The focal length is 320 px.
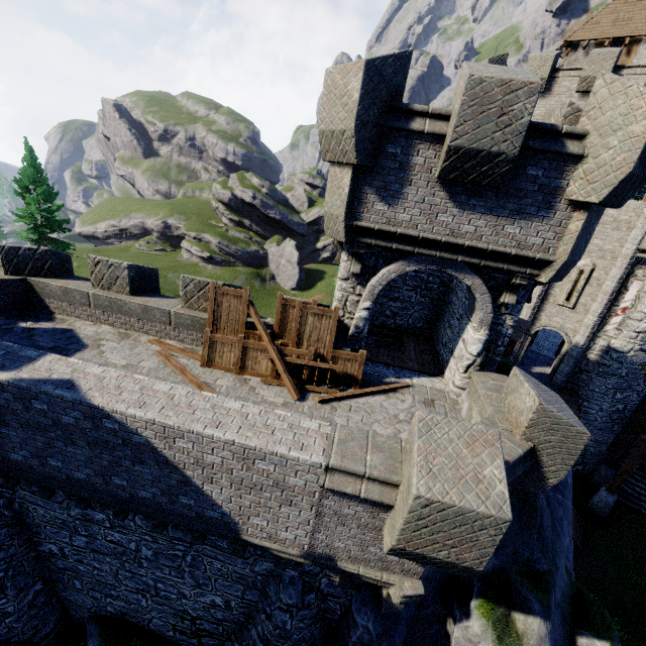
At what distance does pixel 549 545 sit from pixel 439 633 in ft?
11.4

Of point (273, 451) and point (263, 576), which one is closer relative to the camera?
point (273, 451)

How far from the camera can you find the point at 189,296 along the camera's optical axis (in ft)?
31.5

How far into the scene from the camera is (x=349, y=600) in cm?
761

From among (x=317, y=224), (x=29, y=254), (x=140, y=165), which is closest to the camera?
(x=29, y=254)

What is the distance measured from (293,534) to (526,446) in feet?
16.2

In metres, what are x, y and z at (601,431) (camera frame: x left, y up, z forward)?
(-17.10, -6.67, 19.86)

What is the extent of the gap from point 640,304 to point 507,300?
14462mm

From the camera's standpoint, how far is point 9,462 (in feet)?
23.1

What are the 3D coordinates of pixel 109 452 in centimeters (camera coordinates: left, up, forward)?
(416, -253, 629)

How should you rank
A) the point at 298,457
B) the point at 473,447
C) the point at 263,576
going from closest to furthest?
the point at 473,447, the point at 298,457, the point at 263,576

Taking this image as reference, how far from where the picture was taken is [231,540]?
681 cm

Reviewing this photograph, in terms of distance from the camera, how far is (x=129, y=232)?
63.0m

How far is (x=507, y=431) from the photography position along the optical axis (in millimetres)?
6832

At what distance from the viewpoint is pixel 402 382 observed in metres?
9.80

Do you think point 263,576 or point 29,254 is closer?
point 263,576

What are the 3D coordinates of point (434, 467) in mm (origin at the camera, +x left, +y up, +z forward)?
(-1640, -2130, 4750)

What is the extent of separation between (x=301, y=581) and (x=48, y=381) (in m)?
7.02

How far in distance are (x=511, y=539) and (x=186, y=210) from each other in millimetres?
70103

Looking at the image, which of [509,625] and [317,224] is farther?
[317,224]

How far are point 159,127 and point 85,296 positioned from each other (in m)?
85.6

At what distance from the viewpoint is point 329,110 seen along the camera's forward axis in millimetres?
7125

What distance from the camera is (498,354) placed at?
900 centimetres
